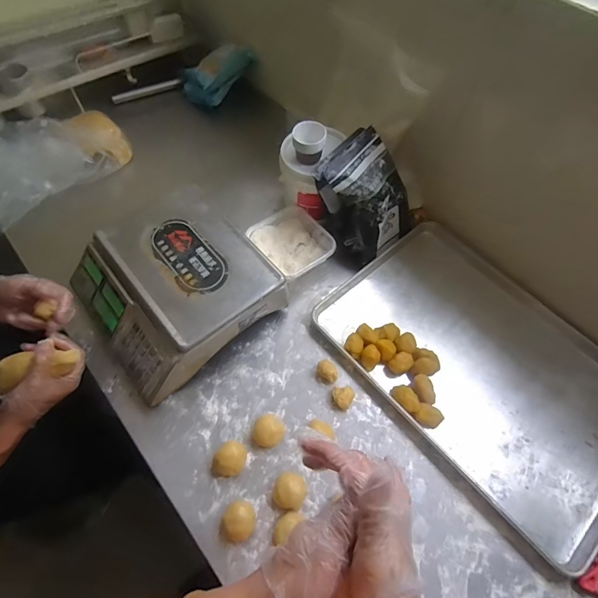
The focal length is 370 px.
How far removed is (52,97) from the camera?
1017 mm

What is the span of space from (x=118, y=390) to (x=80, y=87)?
0.874m

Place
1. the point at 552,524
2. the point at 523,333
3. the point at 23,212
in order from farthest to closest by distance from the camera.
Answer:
the point at 23,212
the point at 523,333
the point at 552,524

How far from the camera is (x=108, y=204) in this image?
987 mm

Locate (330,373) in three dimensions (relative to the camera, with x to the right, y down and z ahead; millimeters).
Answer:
(60, 141, 712)

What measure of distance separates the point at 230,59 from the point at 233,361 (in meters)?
0.857

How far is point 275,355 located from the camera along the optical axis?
2.475 feet

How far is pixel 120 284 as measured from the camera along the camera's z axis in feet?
2.274

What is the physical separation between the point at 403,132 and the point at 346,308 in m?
0.403

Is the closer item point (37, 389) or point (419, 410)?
point (37, 389)

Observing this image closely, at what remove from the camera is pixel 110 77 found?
42.40 inches

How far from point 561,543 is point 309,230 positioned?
742 mm

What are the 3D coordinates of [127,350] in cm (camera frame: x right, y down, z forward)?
(-31.5, 9.4, 68.7)

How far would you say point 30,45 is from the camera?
3.169 feet

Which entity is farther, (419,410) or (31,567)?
(31,567)

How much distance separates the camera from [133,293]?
0.676 meters

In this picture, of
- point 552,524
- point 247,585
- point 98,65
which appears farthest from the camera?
point 98,65

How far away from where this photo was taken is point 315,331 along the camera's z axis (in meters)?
0.779

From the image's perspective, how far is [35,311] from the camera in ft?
2.062

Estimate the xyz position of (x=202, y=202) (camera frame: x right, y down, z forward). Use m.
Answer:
(-0.201, -0.201, 0.778)

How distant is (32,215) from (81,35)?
1.728ft

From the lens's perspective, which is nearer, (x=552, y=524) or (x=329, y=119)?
(x=552, y=524)

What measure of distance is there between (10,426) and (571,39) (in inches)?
38.79
